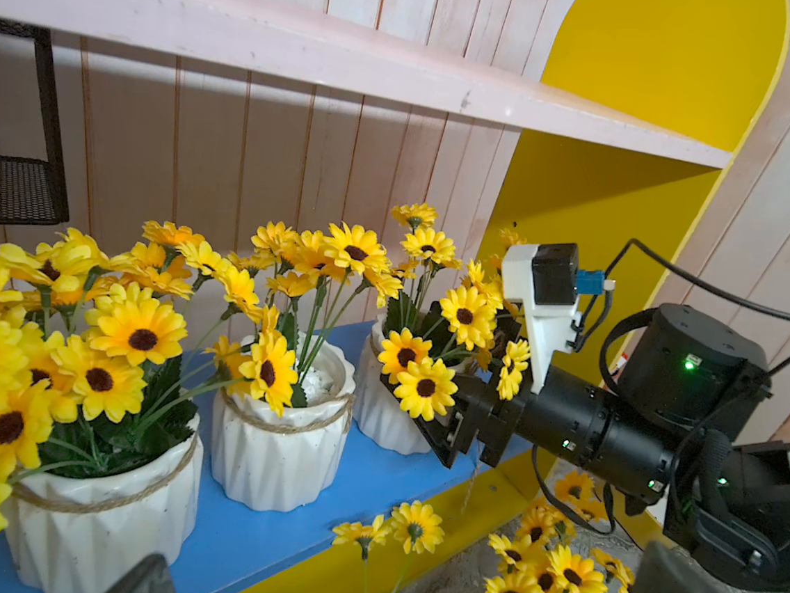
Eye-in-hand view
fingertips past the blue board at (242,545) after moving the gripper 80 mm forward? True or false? False.
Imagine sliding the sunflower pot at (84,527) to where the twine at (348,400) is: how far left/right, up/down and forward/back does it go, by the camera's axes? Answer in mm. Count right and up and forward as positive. (107, 35, 92)
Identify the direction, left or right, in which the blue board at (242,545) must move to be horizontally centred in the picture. right
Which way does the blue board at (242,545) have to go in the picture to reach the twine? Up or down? up
